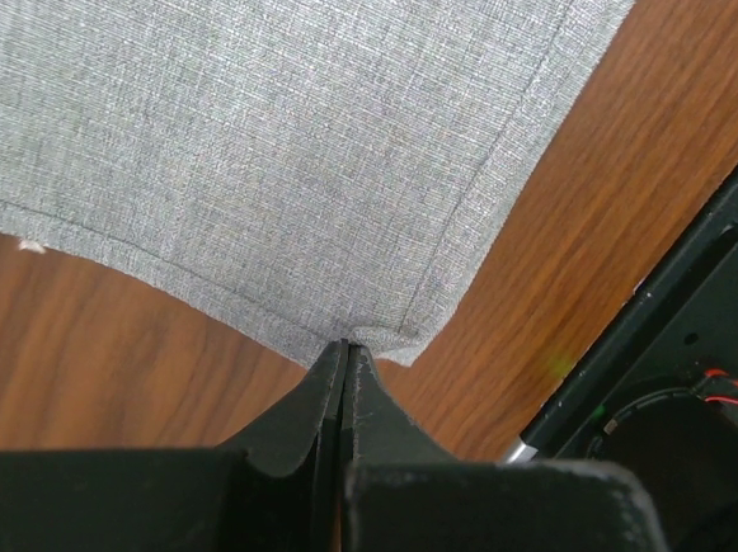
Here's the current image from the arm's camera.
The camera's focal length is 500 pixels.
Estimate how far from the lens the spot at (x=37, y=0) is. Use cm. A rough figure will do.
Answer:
14 cm
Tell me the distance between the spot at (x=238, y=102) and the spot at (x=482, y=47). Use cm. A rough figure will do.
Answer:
8 cm
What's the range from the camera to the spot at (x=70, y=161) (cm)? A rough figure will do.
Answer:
16 cm
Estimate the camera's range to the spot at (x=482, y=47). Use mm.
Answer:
160 mm
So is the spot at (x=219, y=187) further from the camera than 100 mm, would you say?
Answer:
yes
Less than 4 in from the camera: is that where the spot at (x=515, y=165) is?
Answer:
no
